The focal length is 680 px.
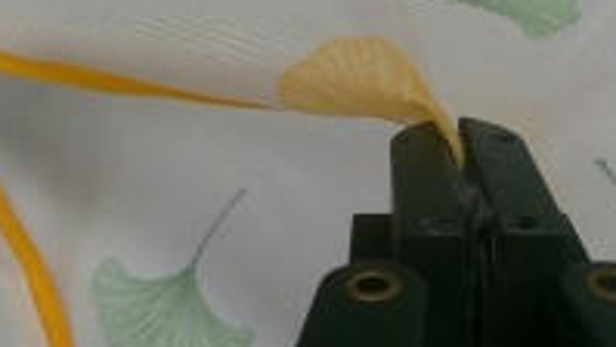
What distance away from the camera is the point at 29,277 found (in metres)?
0.225

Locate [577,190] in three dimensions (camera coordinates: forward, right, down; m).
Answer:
(0.199, 0.083, 0.005)

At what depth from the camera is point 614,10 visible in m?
0.228

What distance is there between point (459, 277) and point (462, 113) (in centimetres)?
14.9

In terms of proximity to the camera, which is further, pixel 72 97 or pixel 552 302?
pixel 72 97

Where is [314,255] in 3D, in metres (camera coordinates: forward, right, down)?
(0.207, 0.003, 0.025)

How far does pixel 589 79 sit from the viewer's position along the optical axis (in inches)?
8.54

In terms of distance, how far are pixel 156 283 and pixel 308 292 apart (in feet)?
0.158

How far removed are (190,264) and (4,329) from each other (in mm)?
58

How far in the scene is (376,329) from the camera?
0.066 metres

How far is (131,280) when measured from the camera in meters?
0.218

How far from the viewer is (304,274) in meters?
0.205

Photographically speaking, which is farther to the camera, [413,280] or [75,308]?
[75,308]

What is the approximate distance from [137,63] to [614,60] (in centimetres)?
15.4

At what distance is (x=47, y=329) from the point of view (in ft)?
0.706

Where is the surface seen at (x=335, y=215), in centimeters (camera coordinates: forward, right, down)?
(21.2, 0.9, 1.3)

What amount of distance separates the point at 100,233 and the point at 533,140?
143 mm

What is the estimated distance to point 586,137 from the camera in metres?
0.207

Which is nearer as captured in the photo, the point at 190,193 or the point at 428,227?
the point at 428,227

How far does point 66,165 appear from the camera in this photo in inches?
9.57

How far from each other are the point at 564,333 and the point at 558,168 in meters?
0.147
